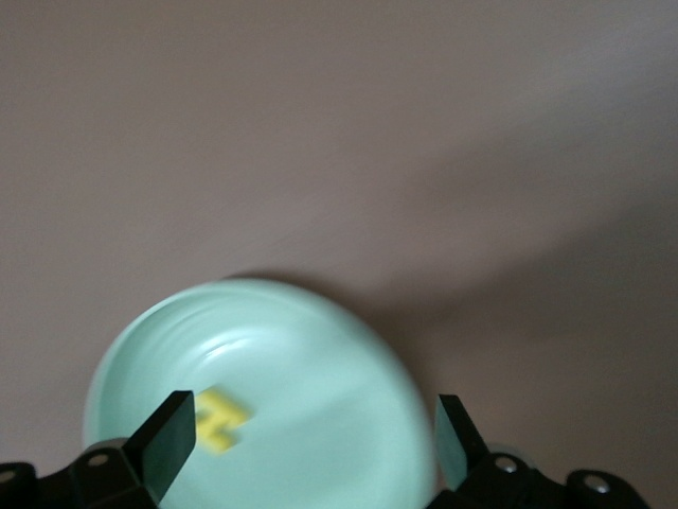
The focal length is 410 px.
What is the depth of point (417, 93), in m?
0.220
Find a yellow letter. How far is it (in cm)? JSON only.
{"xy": [221, 417], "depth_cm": 25.0}
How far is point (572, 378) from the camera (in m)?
0.220
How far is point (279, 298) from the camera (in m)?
0.222
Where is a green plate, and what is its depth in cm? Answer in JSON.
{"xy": [318, 424], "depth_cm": 24.1}
